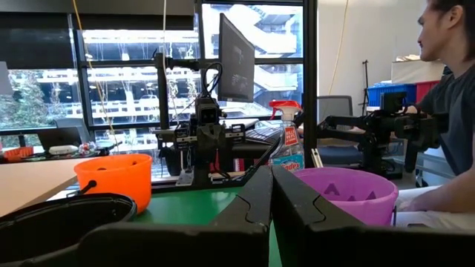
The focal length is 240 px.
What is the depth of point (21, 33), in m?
2.90
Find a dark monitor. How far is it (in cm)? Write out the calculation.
Pixel: (237, 60)
Edges: (236, 99), (237, 29)
Span in the image = sqrt((237 - 236)^2 + (99 - 29)^2) = 70 px
Actual span: about 34.0 cm
Depth = focal length * actual span / span in the image = 240 * 34.0 / 70 = 116.6 cm
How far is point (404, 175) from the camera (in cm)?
309.9
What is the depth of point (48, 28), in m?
2.97
